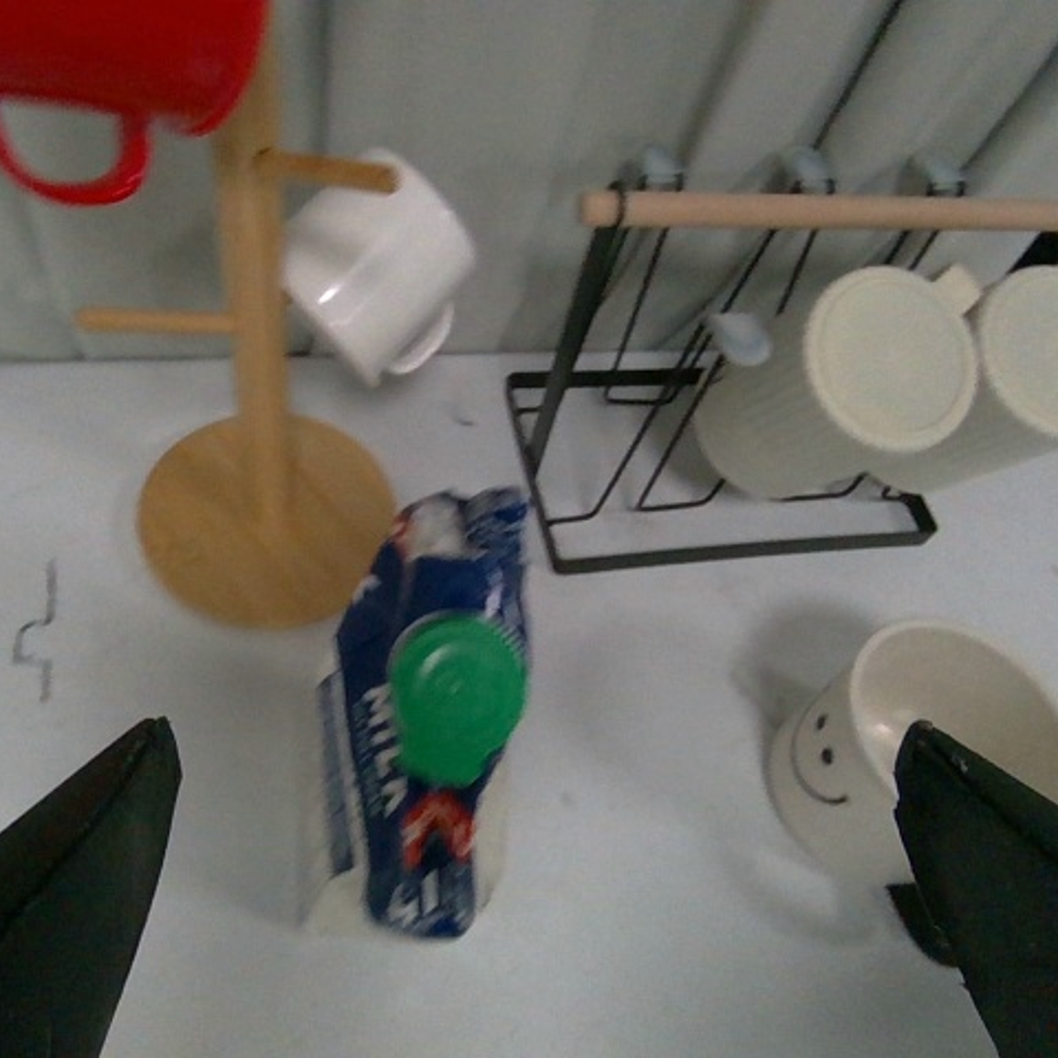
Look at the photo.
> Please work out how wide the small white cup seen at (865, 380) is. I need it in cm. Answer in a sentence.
The real width of the small white cup seen at (865, 380) is roughly 6.3 centimetres.
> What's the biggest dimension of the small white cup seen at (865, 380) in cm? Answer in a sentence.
Taking its longest dimension, the small white cup seen at (865, 380) measures about 11.4 centimetres.
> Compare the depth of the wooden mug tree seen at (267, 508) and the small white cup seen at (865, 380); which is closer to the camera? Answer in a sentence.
Comparing the wooden mug tree seen at (267, 508) and the small white cup seen at (865, 380), the smaller distance from the camera belongs to the small white cup.
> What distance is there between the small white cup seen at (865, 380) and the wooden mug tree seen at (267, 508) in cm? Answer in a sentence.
The vector from the small white cup seen at (865, 380) to the wooden mug tree seen at (267, 508) has a length of 25.7 centimetres.
